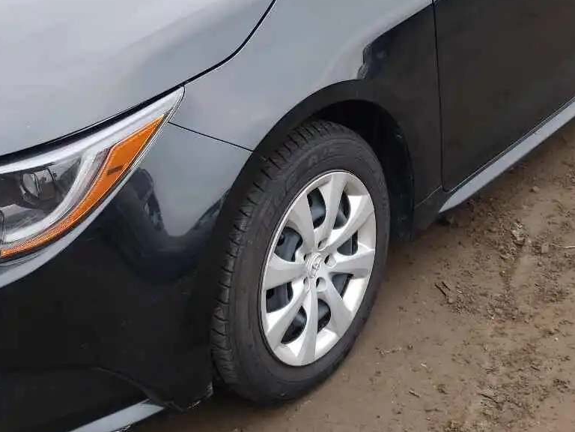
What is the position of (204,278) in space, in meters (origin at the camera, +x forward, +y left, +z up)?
(2.19, 0.19, -0.15)

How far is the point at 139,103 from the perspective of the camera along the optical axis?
6.77 feet

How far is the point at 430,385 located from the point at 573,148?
1765 millimetres

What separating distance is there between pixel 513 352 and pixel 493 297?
0.98 feet

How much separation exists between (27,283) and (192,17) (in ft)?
2.51

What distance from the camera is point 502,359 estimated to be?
2.86 meters

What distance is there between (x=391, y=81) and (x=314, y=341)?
0.75 m

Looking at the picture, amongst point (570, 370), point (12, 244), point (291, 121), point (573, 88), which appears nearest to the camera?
point (12, 244)

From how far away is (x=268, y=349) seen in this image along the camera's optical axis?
246 centimetres

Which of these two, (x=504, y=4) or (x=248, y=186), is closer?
(x=248, y=186)

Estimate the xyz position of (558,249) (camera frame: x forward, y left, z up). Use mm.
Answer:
(3397, -958, -113)

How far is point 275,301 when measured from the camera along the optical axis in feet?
8.11

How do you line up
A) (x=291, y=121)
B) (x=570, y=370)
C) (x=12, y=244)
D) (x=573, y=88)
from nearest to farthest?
(x=12, y=244), (x=291, y=121), (x=570, y=370), (x=573, y=88)

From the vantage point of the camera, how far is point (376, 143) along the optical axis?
9.05ft

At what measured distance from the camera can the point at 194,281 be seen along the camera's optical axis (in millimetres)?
2167

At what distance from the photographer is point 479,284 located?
3.22m

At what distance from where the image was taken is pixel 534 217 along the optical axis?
3607 millimetres

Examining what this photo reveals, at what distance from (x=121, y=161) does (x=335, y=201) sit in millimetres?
723

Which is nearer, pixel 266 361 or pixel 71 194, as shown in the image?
pixel 71 194

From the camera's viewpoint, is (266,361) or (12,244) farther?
(266,361)

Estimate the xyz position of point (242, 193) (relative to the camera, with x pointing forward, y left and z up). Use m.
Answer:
(2.21, 0.11, 0.05)

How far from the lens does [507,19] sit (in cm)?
306

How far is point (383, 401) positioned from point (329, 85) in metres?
0.92
